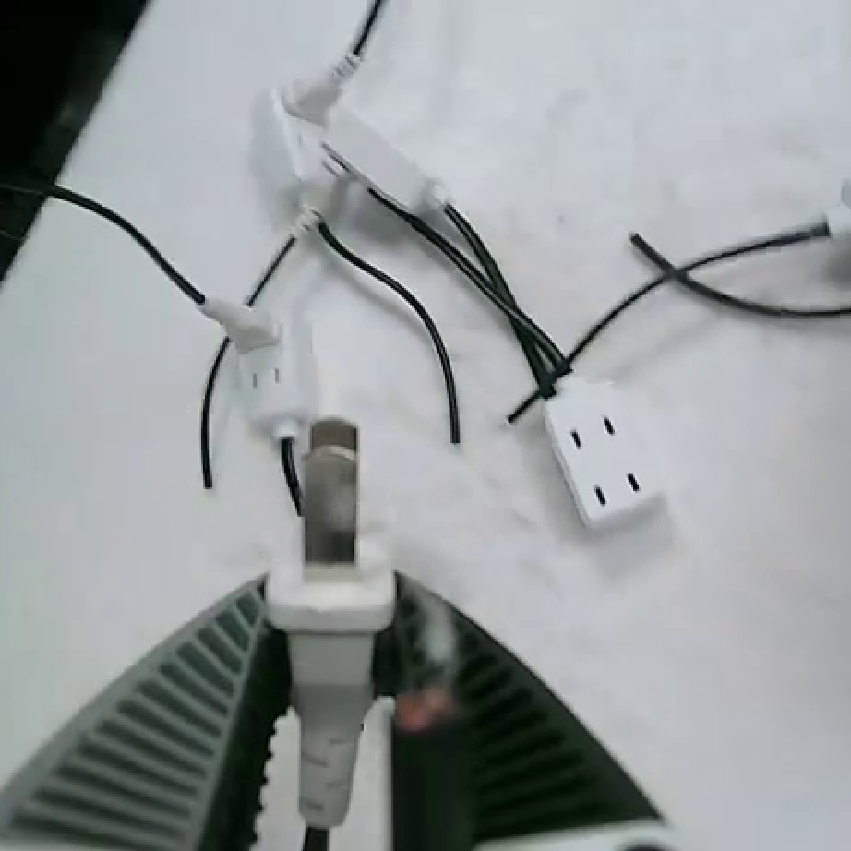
The length of the white connector at (x=591, y=425) is about 5.8 cm.
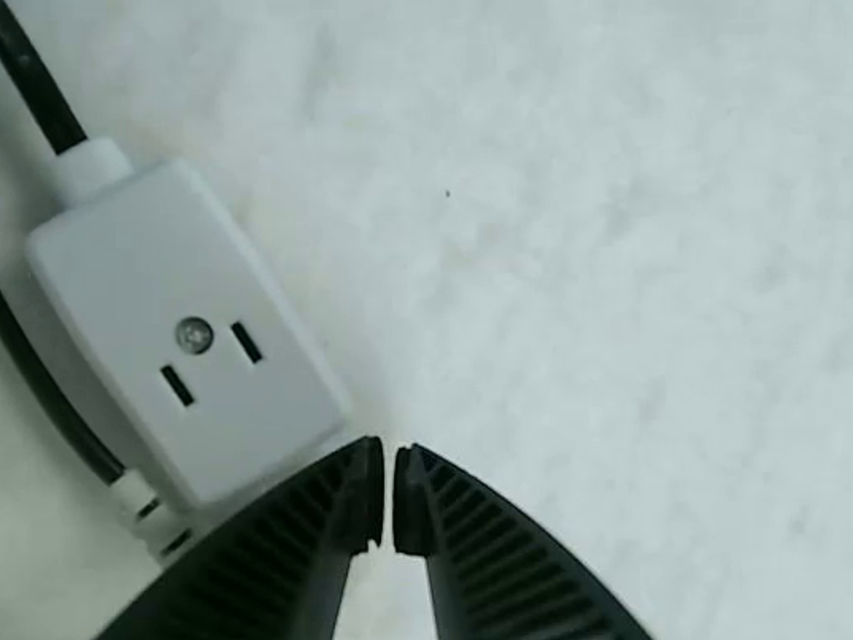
The length of the white plug at (x=173, y=307) is about 6.1 cm.
